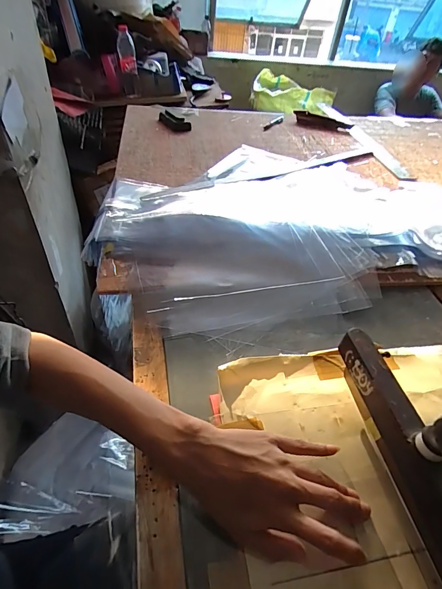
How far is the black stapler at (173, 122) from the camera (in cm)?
88.0
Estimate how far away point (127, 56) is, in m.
1.278
